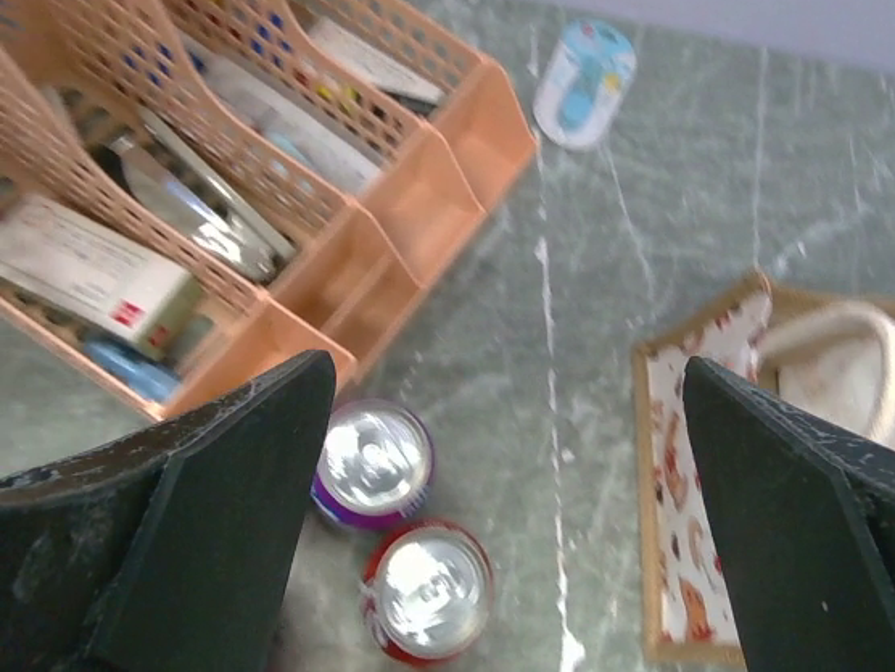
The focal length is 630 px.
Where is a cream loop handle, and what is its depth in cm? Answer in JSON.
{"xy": [892, 350], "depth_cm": 24.4}
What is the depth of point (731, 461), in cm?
11.7
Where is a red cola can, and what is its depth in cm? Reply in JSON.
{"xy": [427, 592], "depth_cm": 28.7}
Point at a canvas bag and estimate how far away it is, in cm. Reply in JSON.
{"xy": [857, 361], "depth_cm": 38.0}
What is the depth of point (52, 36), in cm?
42.4
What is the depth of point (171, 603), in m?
0.077
